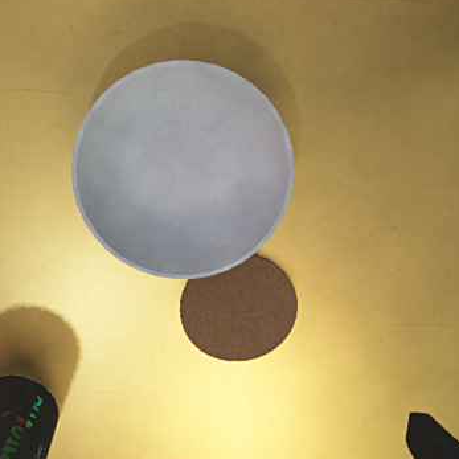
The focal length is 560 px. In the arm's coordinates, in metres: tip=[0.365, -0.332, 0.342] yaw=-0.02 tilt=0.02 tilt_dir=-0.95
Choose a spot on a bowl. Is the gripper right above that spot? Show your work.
Bowl: at (183, 169)
Spot straight below the gripper: (171, 175)
Offset right in the picture ≈ 0.007 m
Offset up in the picture ≈ 0.004 m
Picture right, in the arm's axes = (cos(yaw), sin(yaw)) = (cos(-0.02), sin(-0.02)) = (1.000, -0.020)
Picture up, in the arm's axes = (-sin(yaw), cos(yaw)) = (0.020, 1.000)
Move = offset right × picture right + offset up × picture up = 0.007 × (1.000, -0.020) + 0.004 × (0.020, 1.000) = (0.007, 0.004) m
Goal = tip + move = (0.365, -0.332) + (0.007, 0.004) = (0.372, -0.328) m
Distance to move = √(0.007² + 0.004²) = 0.008 m
Lined up (within 0.02 m)? 0.008 < 0.02, so yes
